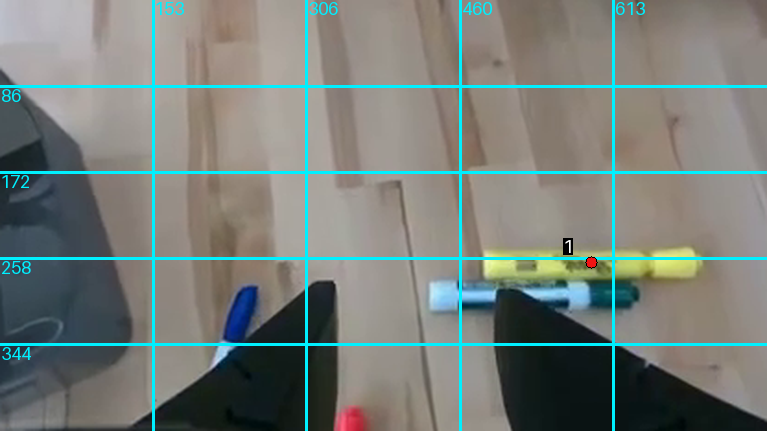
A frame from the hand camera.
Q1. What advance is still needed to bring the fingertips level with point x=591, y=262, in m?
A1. around 0.221 meters

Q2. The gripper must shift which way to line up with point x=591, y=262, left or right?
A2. right

